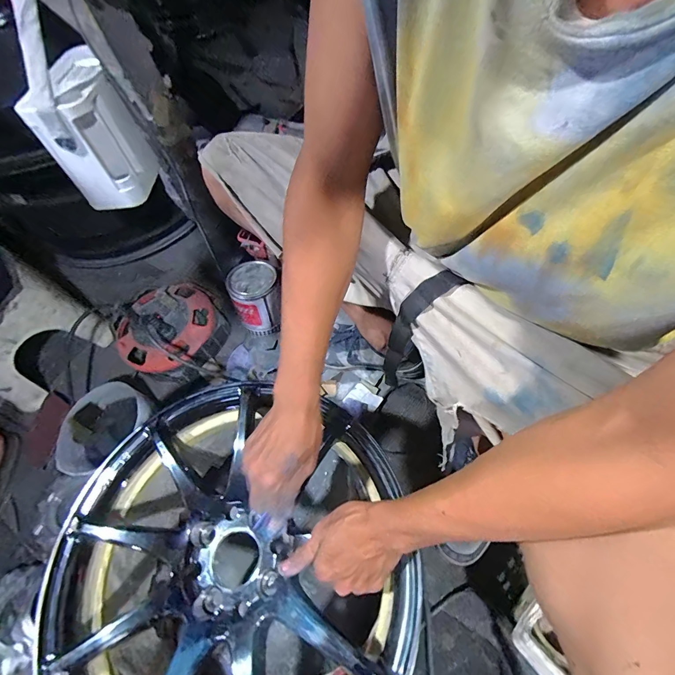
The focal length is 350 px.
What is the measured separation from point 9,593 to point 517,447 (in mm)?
801

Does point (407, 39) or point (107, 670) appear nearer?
point (407, 39)

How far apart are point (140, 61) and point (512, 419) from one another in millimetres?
649

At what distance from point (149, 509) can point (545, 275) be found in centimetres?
59.1

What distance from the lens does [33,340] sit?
0.709 metres

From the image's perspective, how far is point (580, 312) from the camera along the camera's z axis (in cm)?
23.5

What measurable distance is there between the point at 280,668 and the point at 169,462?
0.332m

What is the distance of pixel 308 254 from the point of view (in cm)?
34.5

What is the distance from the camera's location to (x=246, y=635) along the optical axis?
1.243ft

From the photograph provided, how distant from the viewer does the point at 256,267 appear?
0.736 m

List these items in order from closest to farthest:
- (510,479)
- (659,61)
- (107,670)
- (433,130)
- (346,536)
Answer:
(659,61) → (433,130) → (510,479) → (346,536) → (107,670)

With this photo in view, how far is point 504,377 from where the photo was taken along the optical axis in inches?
12.67

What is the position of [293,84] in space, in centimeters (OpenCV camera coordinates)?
(-13.3, -77.0, 107.8)

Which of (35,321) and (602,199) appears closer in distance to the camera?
(602,199)

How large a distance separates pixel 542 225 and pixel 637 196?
53 millimetres

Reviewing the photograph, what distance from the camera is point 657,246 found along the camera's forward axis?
0.563ft

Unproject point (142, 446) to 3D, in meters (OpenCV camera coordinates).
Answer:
(-0.276, 0.154, 0.501)

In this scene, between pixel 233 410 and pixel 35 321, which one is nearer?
pixel 233 410

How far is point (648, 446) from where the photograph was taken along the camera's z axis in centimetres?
19.2

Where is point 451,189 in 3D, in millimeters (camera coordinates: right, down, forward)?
(78, -101, 241)

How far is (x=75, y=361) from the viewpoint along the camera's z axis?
2.516 ft

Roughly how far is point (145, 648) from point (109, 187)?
666mm

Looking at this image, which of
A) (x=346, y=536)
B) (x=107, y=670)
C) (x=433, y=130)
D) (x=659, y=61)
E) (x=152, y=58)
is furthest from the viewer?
(x=152, y=58)
